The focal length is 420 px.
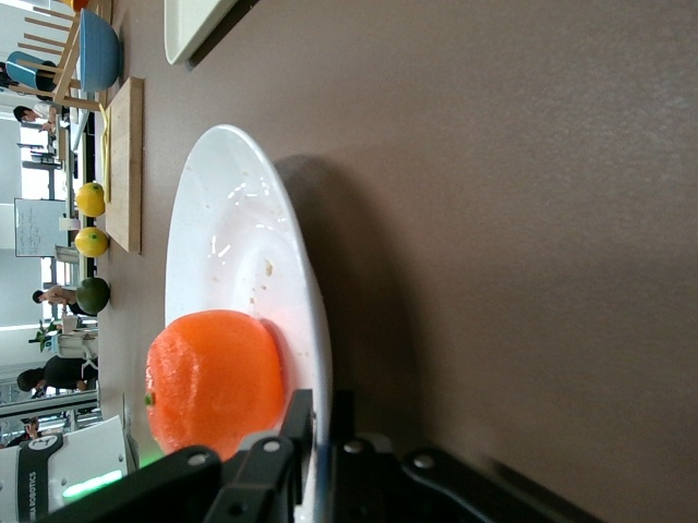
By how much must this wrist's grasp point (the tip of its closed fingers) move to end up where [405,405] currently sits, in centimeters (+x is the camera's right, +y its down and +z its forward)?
(3.0, -0.9, -1.3)

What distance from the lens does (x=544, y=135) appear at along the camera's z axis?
4.27 inches

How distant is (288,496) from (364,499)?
1.29 inches

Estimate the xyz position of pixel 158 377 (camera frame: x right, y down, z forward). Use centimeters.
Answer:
(-8.7, 5.1, 18.9)

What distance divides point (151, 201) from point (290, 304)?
41.7 cm

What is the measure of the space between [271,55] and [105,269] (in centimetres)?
98.4

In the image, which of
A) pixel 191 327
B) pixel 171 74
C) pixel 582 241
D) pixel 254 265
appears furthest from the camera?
pixel 171 74

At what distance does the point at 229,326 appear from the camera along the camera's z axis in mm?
199

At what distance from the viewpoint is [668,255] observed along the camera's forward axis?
0.284ft

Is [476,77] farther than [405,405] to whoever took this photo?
No

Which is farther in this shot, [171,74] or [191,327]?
[171,74]

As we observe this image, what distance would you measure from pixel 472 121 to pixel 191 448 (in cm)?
12.5

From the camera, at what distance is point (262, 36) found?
0.25 metres

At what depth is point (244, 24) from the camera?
27.0 cm

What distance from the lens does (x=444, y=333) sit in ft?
0.45

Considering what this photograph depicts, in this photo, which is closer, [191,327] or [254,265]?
[191,327]

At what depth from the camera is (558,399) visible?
10.6 centimetres

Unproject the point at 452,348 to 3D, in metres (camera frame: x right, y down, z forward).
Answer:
(0.032, 0.027, 0.134)

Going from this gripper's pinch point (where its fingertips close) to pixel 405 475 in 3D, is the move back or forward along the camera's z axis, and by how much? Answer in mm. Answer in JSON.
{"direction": "back", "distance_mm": 54}

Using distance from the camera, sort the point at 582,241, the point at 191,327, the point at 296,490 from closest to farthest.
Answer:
the point at 582,241, the point at 296,490, the point at 191,327

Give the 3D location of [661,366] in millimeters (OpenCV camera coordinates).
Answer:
(65, 22, 88)

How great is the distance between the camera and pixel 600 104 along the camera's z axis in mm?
97

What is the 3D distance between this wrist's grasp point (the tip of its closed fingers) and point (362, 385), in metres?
0.02

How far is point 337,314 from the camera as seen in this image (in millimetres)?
185

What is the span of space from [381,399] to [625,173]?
11.1 cm

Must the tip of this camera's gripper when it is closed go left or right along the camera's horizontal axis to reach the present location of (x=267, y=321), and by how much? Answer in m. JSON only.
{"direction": "left", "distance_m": 0.034}

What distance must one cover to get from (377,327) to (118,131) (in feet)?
2.23
